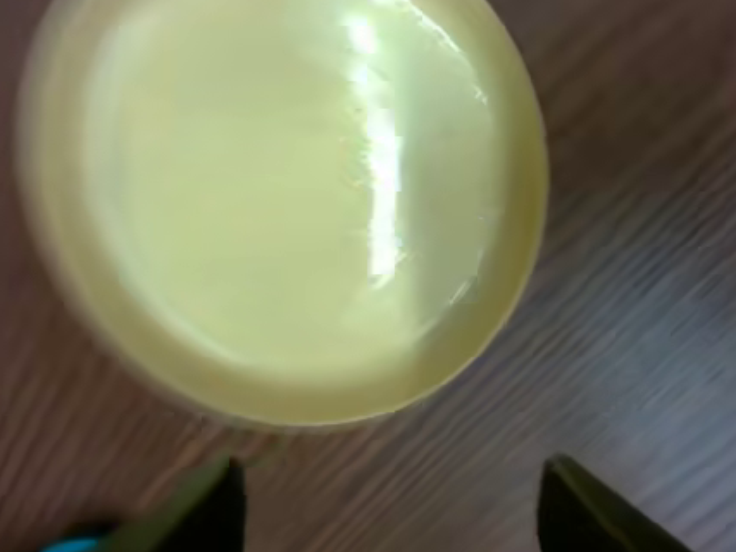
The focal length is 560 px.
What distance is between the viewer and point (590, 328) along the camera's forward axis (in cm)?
21.3

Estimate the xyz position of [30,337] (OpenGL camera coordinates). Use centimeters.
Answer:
(-15.3, -2.8, -25.8)

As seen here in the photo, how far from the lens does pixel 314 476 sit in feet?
0.835

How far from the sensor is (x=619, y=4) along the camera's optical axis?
0.179 meters

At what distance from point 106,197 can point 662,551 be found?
0.228 m

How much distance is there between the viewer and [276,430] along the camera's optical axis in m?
0.250

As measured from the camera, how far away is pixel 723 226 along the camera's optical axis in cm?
19.4

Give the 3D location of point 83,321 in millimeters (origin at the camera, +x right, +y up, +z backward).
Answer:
(-125, -20, -250)

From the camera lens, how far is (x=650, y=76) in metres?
0.184

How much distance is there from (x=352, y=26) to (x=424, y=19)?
0.99 inches

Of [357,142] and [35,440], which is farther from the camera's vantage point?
[35,440]

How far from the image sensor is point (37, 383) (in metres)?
0.265

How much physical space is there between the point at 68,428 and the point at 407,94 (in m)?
0.220

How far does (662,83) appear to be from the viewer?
7.24 inches

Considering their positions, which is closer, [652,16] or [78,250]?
[652,16]

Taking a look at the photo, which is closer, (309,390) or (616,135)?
(616,135)

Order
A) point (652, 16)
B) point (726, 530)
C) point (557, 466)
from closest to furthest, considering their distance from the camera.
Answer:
point (557, 466) < point (652, 16) < point (726, 530)

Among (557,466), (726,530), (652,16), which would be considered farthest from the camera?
(726,530)

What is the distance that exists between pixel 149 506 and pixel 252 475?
0.060m

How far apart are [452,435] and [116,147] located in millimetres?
180

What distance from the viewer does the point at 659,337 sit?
0.687ft

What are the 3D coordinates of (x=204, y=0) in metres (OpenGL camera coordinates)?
(-0.058, 0.098, -0.202)

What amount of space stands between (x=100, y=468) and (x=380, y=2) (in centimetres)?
24.4
